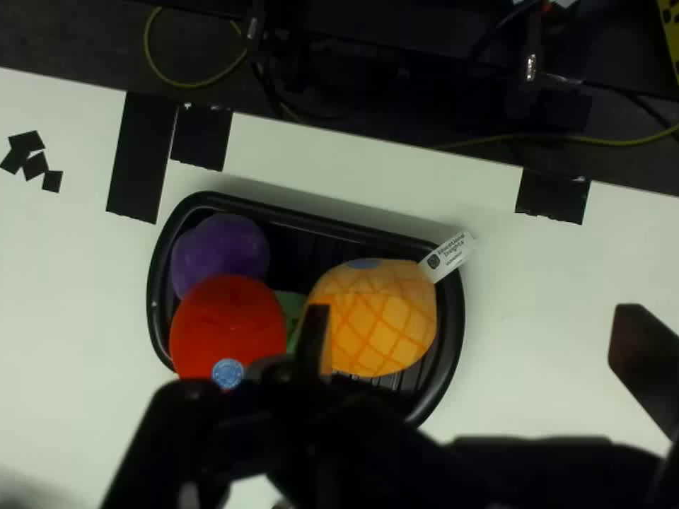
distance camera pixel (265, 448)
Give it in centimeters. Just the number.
11.7

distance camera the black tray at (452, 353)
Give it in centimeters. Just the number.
38.4

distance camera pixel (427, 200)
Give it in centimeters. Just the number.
40.7

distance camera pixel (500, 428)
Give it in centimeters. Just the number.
40.7

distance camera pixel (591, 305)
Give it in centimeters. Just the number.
38.5

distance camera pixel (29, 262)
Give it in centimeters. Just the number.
49.6

